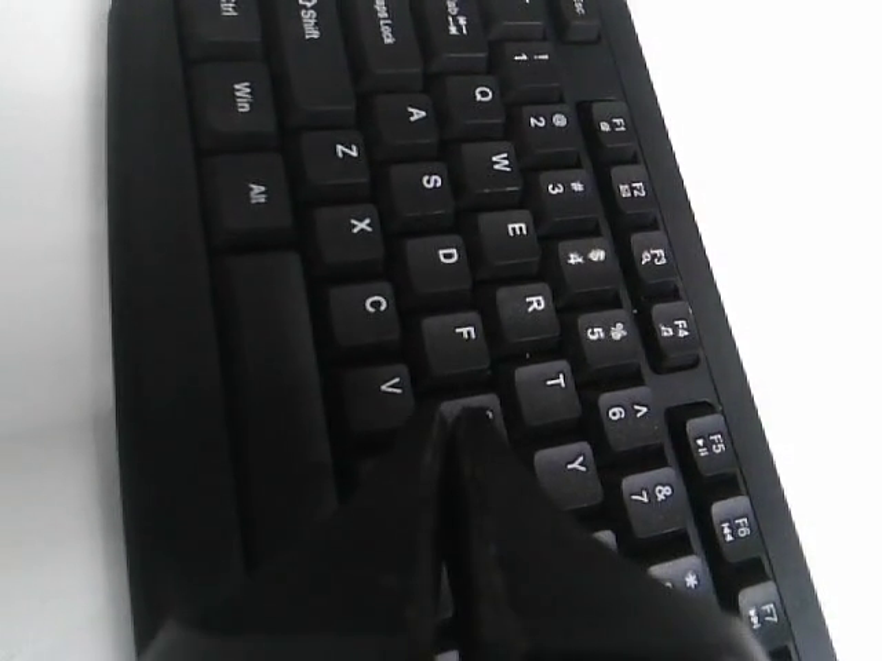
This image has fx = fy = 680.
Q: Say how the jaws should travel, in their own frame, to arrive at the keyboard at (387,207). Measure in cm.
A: 1.3 centimetres left; 3.9 centimetres up; 5.7 centimetres forward
